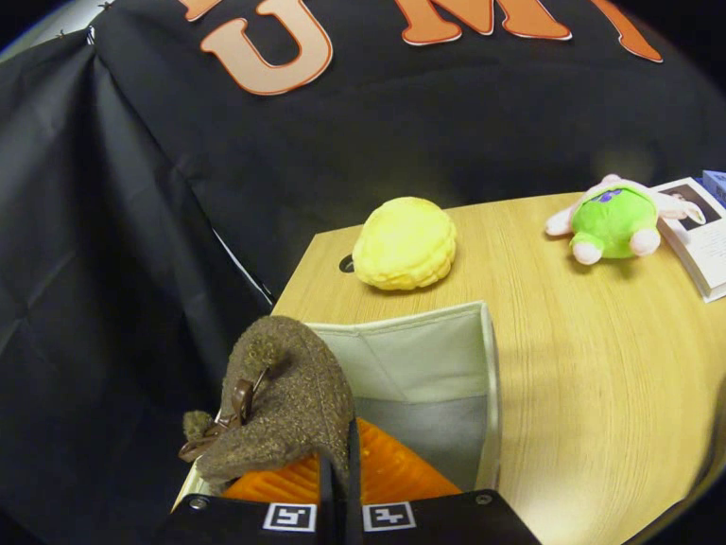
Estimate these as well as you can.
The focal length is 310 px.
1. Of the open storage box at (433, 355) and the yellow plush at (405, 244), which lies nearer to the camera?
open storage box
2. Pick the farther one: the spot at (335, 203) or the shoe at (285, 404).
spot at (335, 203)
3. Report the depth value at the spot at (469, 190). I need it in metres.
0.638
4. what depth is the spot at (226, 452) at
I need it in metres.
0.090
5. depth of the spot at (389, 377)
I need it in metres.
0.256
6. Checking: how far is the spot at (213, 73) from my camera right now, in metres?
0.549
